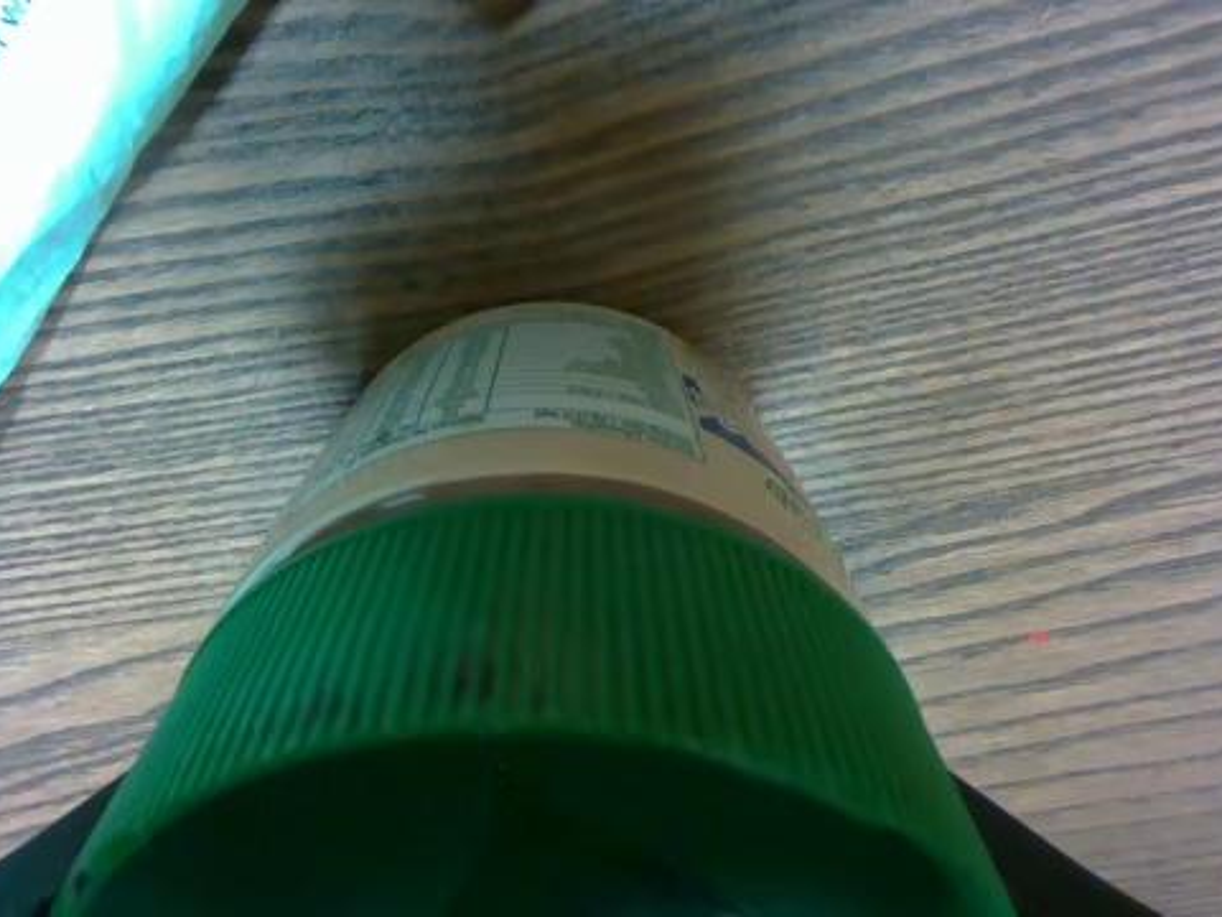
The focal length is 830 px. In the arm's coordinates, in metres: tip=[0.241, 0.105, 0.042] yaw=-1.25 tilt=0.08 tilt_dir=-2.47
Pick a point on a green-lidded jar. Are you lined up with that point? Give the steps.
Green-lidded jar: at (538, 434)
Spot straight below the gripper: (545, 515)
Gap right in the picture ≈ -0.001 m
Gap up in the picture ≈ 0.042 m
Picture right, in the arm's axes = (cos(yaw), sin(yaw)) = (cos(-1.25), sin(-1.25)) = (0.315, -0.949)
Picture up, in the arm's axes = (-sin(yaw), cos(yaw)) = (0.949, 0.315)
Move = gap right × picture right + gap up × picture up = -0.001 × (0.315, -0.949) + 0.042 × (0.949, 0.315) = (0.040, 0.014) m
Target = tip + move = (0.241, 0.105) + (0.040, 0.014) = (0.281, 0.119) m
Length of the move = √(0.040² + 0.014²) = 0.042 m
Lined up (within 0.02 m)? 0.042 ≥ 0.02, so no
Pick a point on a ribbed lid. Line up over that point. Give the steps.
Ribbed lid: at (538, 689)
Spot straight below the gripper: (545, 515)
Gap right in the picture ≈ -0.001 m
Gap up in the picture ≈ 0.040 m (measured in the arm's xy plane; from this camera angle, the point appears below the landing spot)
Picture right, in the arm's axes = (cos(yaw), sin(yaw)) = (cos(-1.25), sin(-1.25)) = (0.315, -0.949)
Picture up, in the arm's axes = (-sin(yaw), cos(yaw)) = (0.949, 0.315)
Move = gap right × picture right + gap up × picture up = -0.001 × (0.315, -0.949) + 0.040 × (0.949, 0.315) = (0.038, 0.014) m
Target = tip + move = (0.241, 0.105) + (0.038, 0.014) = (0.279, 0.119) m
Length of the move = √(0.038² + 0.014²) = 0.040 m
Lined up before moving (within 0.02 m)? 0.040 ≥ 0.02, so no
